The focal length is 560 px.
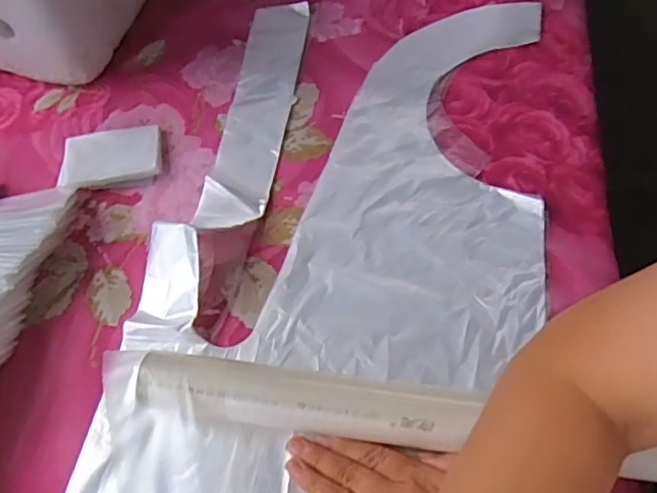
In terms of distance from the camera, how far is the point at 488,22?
22.80 inches

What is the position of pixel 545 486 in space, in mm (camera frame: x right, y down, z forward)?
(91, 101, 237)

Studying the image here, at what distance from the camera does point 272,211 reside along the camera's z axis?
1.573 feet

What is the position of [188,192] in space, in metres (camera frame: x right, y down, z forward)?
(-0.123, -0.047, 0.494)

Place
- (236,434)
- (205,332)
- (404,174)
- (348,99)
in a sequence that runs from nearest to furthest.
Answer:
1. (236,434)
2. (205,332)
3. (404,174)
4. (348,99)

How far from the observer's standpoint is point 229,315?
17.03 inches

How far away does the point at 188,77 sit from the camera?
0.572m

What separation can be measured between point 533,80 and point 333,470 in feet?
1.318

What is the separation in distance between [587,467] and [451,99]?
37.2 cm

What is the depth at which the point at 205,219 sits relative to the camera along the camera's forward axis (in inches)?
18.67

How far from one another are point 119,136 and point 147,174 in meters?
0.056

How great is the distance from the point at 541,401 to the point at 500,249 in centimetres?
20.6

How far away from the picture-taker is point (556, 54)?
557 millimetres

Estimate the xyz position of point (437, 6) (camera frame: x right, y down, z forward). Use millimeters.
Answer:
(117, -257, 603)

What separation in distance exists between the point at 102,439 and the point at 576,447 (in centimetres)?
30.4

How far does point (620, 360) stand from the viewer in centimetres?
23.1

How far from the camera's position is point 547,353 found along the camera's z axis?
25.9 centimetres

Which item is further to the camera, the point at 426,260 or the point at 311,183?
the point at 311,183

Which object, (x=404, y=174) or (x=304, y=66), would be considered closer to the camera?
(x=404, y=174)

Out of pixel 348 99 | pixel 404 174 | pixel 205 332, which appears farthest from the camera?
pixel 348 99

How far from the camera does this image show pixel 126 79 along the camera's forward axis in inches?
22.59

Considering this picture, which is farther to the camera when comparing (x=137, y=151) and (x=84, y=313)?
(x=137, y=151)

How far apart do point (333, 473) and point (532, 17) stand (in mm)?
483
